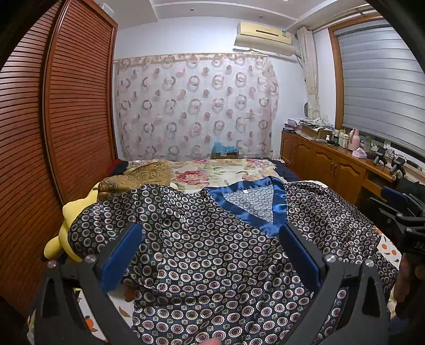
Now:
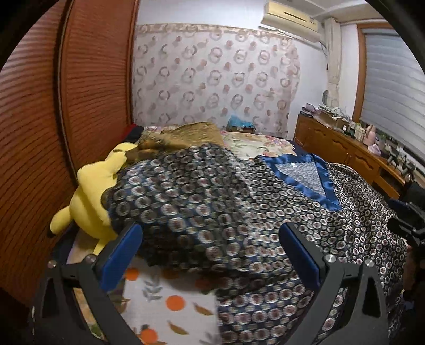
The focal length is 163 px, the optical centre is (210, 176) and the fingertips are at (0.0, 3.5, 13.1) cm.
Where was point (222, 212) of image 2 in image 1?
[142, 242]
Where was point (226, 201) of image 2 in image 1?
[148, 233]
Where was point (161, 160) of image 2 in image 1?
[110, 201]
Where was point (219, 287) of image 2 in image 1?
[135, 298]
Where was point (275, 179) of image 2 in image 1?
[215, 210]
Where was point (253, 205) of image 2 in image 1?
[183, 235]
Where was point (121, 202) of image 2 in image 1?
[76, 242]
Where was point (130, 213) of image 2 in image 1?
[82, 249]
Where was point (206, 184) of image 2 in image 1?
[134, 220]
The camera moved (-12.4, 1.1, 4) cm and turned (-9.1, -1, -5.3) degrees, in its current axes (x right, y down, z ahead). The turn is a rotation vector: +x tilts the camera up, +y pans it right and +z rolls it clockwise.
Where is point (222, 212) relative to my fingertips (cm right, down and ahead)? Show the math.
In image 1: (142, 242)
Lens distortion: too large to triangulate
Depth by eye ≈ 19.3 cm
Right of the camera = (x − centre x) × depth ÷ focal length = (222 − 210) × 19.3 ÷ 163 = 1.4 cm
Down from the camera = (y − centre y) × depth ÷ focal length = (212 − 176) × 19.3 ÷ 163 = 4.3 cm
Offset = (right, down, depth) − fingertips = (1.4, 4.3, 19.3) − (0.0, 3.5, 13.1) = (1.4, 0.8, 6.2) cm
Between the fingers? no
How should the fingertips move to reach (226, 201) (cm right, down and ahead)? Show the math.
In image 1: (148, 233)
Lens distortion: too large to triangulate
Depth by eye ≈ 21.0 cm
Right of the camera = (x − centre x) × depth ÷ focal length = (226 − 210) × 21.0 ÷ 163 = 2.1 cm
Down from the camera = (y − centre y) × depth ÷ focal length = (201 − 176) × 21.0 ÷ 163 = 3.2 cm
Offset = (right, down, depth) − fingertips = (2.1, 3.2, 21.0) − (0.0, 3.5, 13.1) = (2.1, -0.3, 7.9) cm
Between the fingers? no
